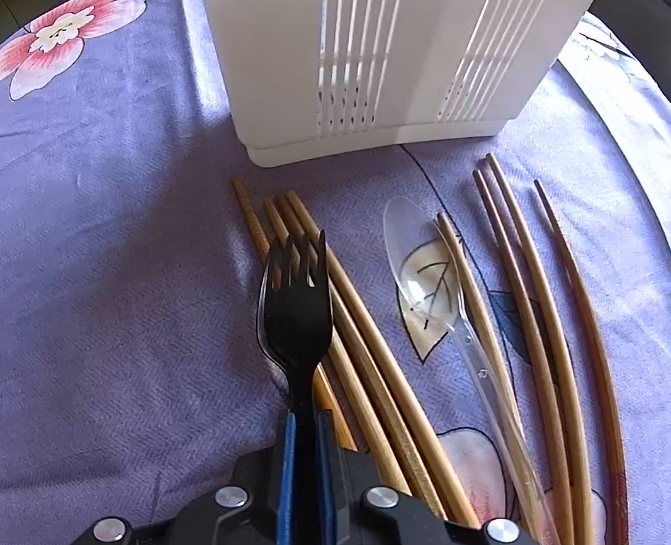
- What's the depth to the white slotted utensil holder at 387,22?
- 10.2cm.
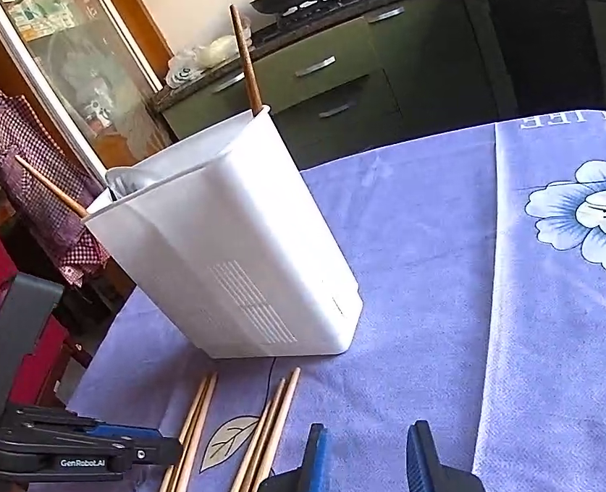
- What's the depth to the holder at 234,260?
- 25.3cm.
